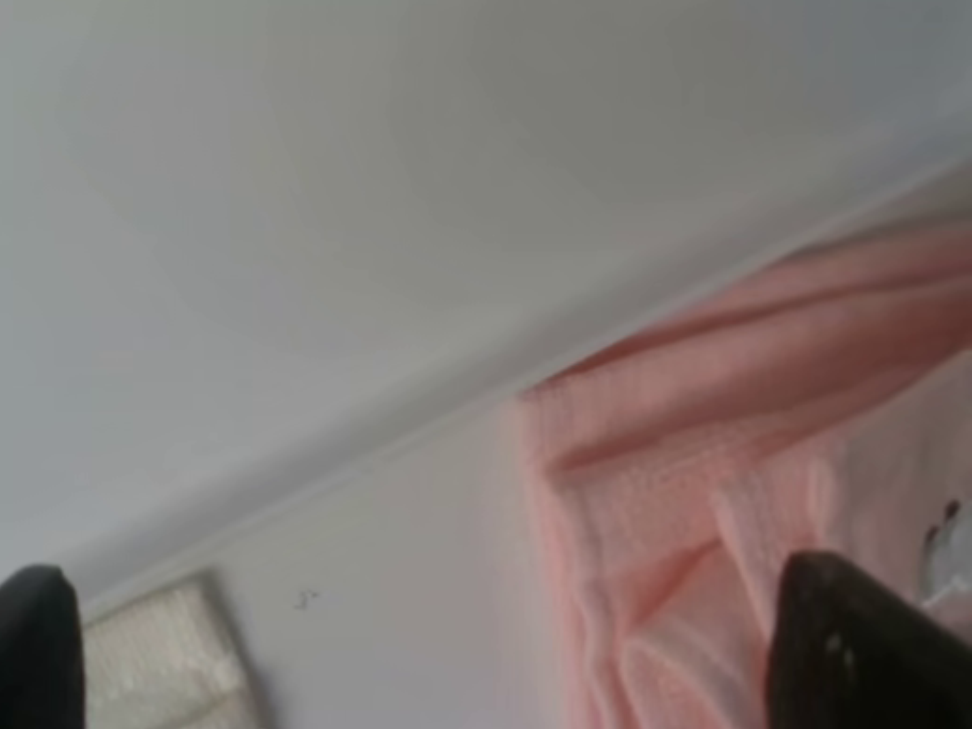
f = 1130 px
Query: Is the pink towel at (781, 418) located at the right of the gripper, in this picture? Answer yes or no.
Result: yes
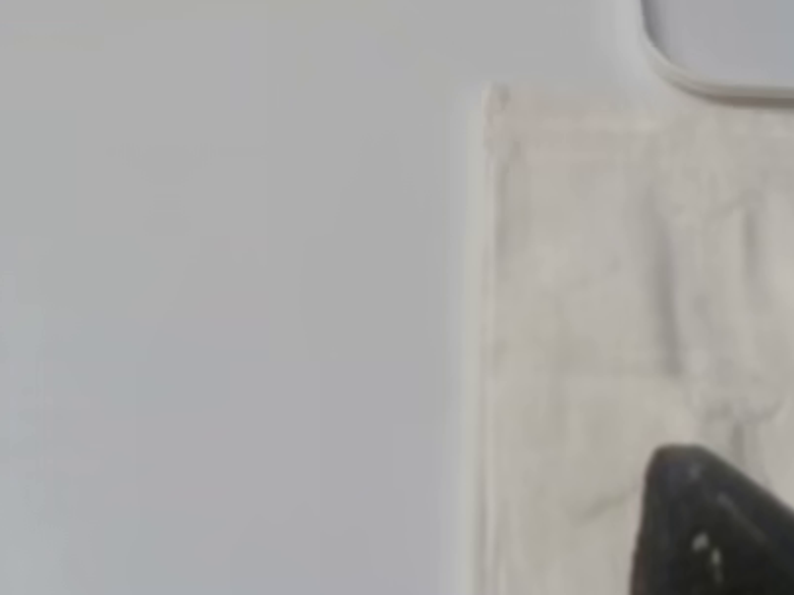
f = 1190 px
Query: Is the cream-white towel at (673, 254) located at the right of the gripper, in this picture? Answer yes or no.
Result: yes
